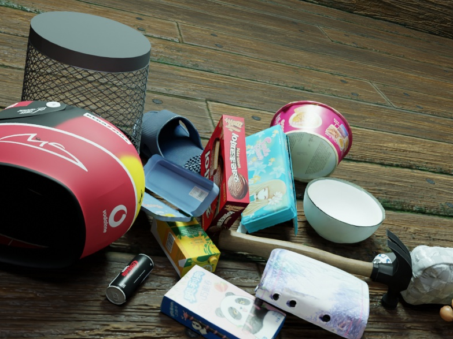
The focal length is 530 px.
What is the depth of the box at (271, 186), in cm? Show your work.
Edge pixels: (269, 127), (268, 227)
Real size ≈ 18.7 cm
Size in the image = sqrt((269 - 268)^2 + (227 - 127)^2) = 100 px
Depth = focal length * real size / size in the image = 530 * 18.7 / 100 = 99.1 cm
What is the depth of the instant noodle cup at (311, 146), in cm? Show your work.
Edge pixels: (291, 101), (326, 176)
Real size ≈ 17.1 cm
Size in the image = sqrt((326 - 291)^2 + (176 - 101)^2) = 83 px
Depth = focal length * real size / size in the image = 530 * 17.1 / 83 = 109.2 cm
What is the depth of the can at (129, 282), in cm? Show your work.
Edge pixels: (150, 258), (109, 301)
Real size ≈ 8.2 cm
Size in the image = sqrt((150 - 109)^2 + (301 - 258)^2) = 59 px
Depth = focal length * real size / size in the image = 530 * 8.2 / 59 = 73.7 cm
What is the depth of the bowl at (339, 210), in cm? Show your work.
Edge pixels: (303, 210), (384, 210)
Real size ≈ 15.1 cm
Size in the image = 384 - 303 = 81 px
Depth = focal length * real size / size in the image = 530 * 15.1 / 81 = 98.8 cm
